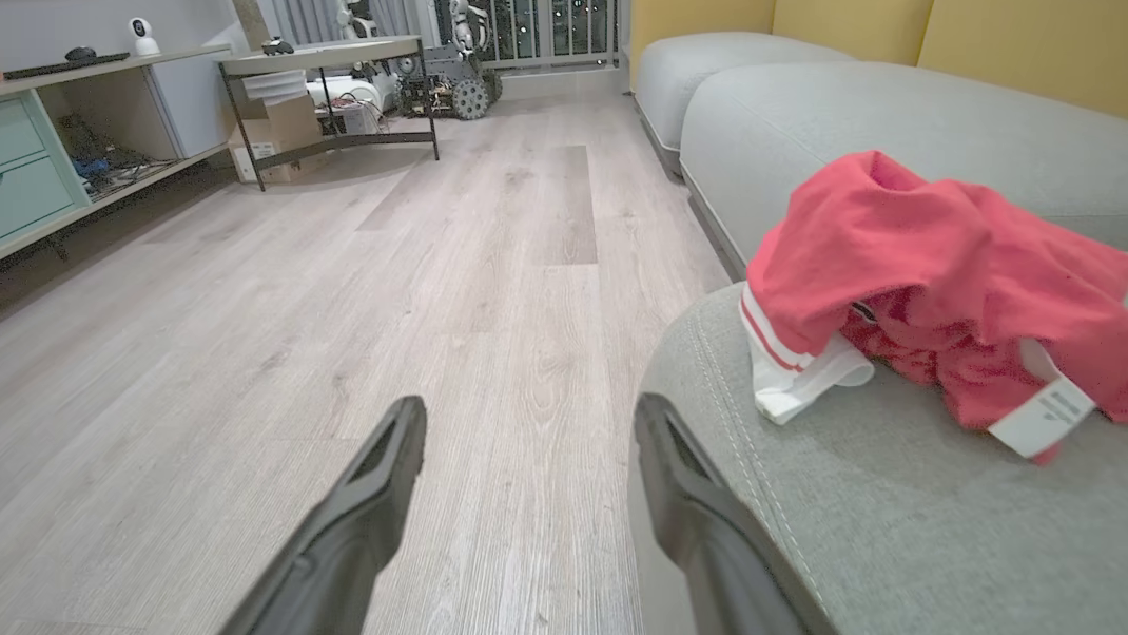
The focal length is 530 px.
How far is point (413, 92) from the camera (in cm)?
332.2
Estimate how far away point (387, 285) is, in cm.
132.3
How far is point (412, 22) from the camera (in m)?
3.369
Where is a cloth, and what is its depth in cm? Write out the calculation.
Pixel: (903, 262)
Endpoints: (945, 402), (1014, 207)
Span in pixels = sqrt((1014 - 945)^2 + (402 - 207)^2) = 207 px
True span ≈ 10.3 cm
Distance from the camera = focal length * true span / span in pixels = 530 * 10.3 / 207 = 26.4 cm
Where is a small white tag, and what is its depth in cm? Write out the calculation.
Pixel: (1039, 423)
Endpoints: (996, 436), (1060, 372)
Span in pixels = sqrt((1060 - 996)^2 + (436 - 372)^2) = 91 px
True span ≈ 3.8 cm
Distance from the camera = focal length * true span / span in pixels = 530 * 3.8 / 91 = 22.1 cm
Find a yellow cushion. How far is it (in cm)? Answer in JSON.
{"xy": [1063, 22], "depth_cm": 93.9}
